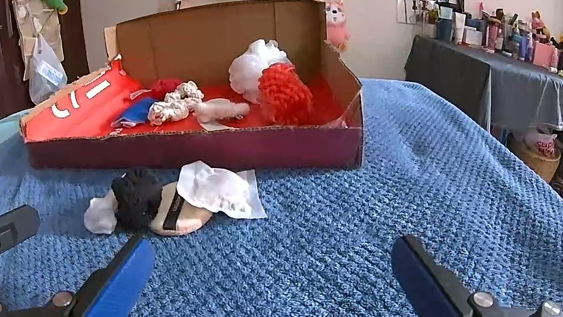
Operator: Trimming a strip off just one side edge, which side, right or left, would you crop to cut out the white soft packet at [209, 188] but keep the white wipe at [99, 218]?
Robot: Right.
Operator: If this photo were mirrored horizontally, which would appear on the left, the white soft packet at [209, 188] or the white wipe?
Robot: The white soft packet.
